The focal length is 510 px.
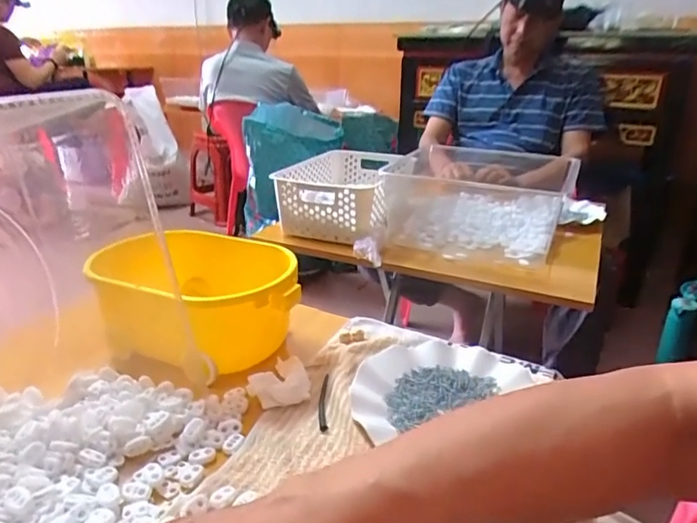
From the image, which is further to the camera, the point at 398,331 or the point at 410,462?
the point at 398,331

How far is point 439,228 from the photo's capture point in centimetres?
101.8

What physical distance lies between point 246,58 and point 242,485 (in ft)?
5.834

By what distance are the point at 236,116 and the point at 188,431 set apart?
1.599m

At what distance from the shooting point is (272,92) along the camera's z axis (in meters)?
1.958

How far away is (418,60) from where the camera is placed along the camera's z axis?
1921 millimetres

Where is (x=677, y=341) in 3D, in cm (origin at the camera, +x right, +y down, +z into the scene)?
(93.9, 22.7, 146.5)

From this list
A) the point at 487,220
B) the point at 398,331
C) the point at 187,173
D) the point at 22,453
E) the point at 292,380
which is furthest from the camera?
the point at 187,173

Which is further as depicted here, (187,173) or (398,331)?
(187,173)

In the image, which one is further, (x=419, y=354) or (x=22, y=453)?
(x=419, y=354)

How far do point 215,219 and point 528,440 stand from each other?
97.18 inches

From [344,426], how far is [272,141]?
1.300 metres

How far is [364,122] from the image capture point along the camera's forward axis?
186.8 cm

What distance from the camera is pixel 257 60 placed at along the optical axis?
6.227ft

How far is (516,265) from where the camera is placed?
0.862 m

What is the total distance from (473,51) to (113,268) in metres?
1.750

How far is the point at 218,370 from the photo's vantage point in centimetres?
52.8

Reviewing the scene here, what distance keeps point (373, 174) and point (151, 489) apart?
34.15 inches

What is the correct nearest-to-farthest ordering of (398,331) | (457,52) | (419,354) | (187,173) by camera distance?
(419,354) < (398,331) < (457,52) < (187,173)

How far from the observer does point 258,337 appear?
53.0 centimetres

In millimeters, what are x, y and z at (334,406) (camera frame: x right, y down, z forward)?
(-14, 140, 495)

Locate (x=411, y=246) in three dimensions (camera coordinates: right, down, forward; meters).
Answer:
(0.115, -0.027, 0.926)

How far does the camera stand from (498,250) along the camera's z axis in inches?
36.56
